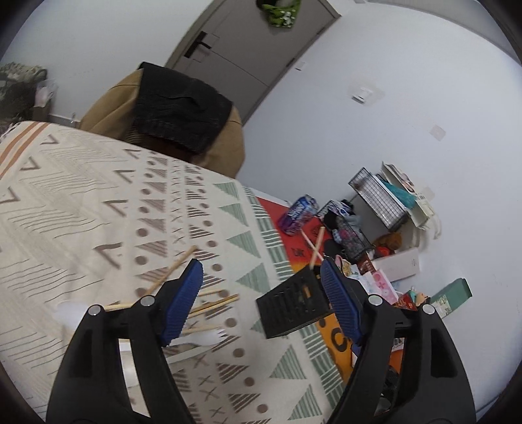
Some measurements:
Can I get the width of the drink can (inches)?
2.4
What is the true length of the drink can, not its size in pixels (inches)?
4.8
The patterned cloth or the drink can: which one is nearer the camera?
patterned cloth
